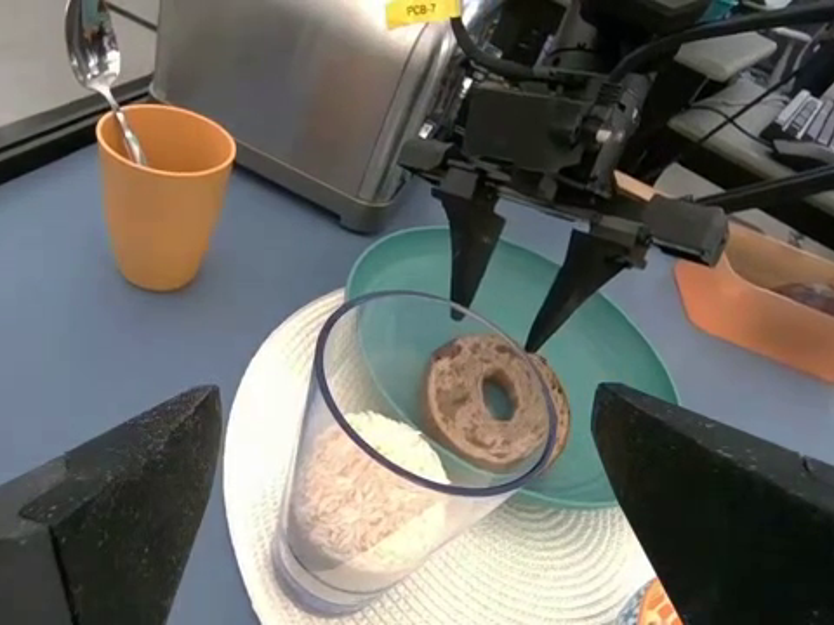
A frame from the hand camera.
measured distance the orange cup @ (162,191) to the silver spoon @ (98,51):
8.5 centimetres
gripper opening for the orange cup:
7.3 centimetres
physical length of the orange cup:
12.1 centimetres
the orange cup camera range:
32.2 centimetres
